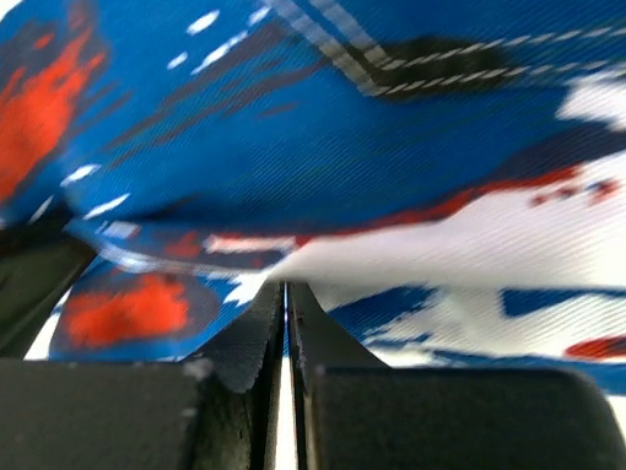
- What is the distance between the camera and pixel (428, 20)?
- Close to 9.2 centimetres.
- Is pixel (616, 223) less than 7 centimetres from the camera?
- nope
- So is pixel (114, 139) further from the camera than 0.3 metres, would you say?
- nope
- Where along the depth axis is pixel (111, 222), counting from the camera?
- I'd say 16.1 centimetres.
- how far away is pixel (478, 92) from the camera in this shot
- I'd estimate 9.5 centimetres.
